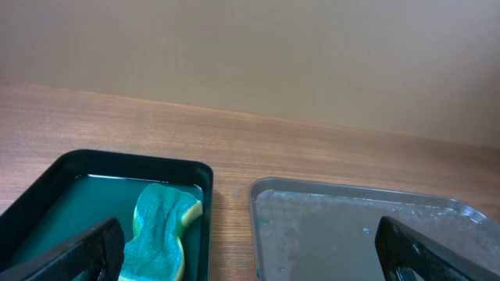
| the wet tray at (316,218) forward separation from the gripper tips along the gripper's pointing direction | 19.9 centimeters |
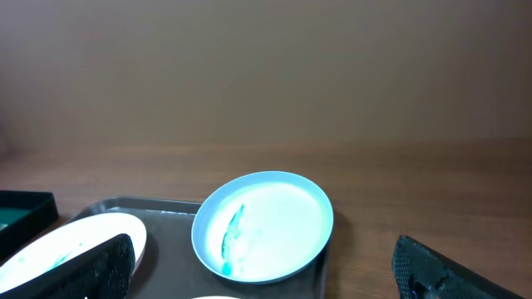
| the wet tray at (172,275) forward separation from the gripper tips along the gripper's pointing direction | 15.6 centimeters |
